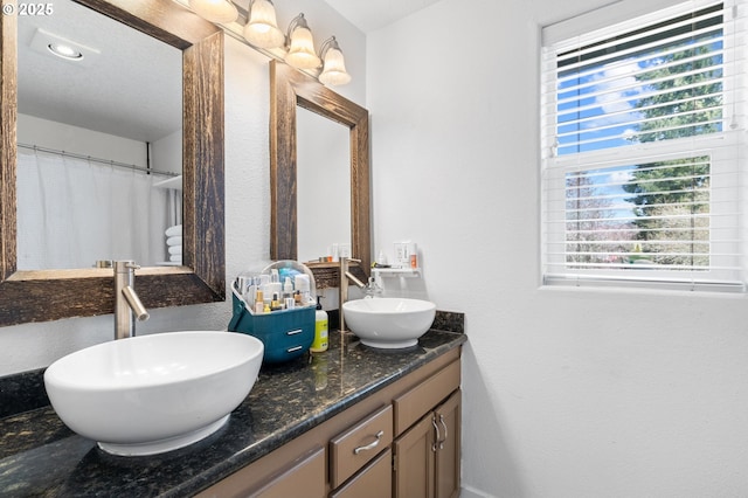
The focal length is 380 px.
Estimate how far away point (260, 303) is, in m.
1.130
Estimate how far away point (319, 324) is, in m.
1.337
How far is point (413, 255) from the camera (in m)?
1.756
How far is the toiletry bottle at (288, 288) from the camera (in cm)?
121.8
